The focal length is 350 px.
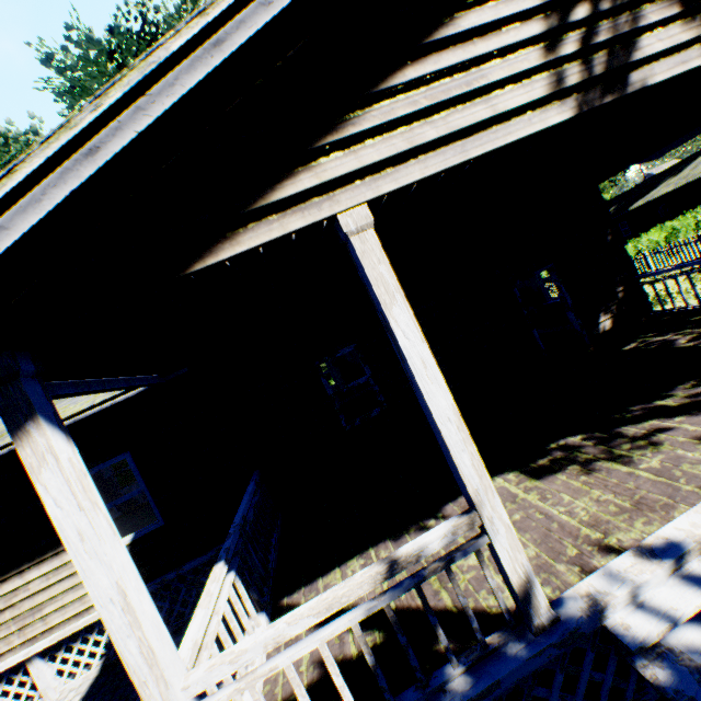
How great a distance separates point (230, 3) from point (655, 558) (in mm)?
4697

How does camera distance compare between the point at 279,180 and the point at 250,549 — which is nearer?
the point at 279,180

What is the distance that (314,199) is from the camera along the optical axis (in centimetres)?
251

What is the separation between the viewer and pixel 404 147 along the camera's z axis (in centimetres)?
262

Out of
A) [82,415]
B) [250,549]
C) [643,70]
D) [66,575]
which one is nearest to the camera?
[643,70]

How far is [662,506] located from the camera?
10.8ft

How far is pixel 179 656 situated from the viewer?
2.41m

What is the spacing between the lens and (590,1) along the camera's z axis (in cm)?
292

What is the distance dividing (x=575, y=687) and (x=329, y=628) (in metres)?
2.47

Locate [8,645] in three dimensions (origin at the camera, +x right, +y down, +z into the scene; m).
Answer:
(-6.26, 5.40, 6.41)

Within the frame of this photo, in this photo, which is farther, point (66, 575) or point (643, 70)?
point (66, 575)

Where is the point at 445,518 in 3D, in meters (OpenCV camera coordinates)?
(1.25, 2.21, 4.61)

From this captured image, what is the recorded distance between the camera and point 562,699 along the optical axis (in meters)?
2.72

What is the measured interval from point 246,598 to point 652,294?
18.3 m

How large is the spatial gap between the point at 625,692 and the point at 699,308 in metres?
8.07

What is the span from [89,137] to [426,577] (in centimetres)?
344

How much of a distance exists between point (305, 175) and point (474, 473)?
250 centimetres

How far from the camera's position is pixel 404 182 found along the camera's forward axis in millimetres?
2611

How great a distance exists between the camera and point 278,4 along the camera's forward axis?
2.00m

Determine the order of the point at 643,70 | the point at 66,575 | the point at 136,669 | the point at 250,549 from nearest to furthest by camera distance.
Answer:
1. the point at 136,669
2. the point at 643,70
3. the point at 250,549
4. the point at 66,575

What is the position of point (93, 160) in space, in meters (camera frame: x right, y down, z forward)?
(-1.33, -0.99, 1.82)

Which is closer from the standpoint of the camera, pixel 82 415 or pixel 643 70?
pixel 643 70

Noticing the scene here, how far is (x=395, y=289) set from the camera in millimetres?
2570
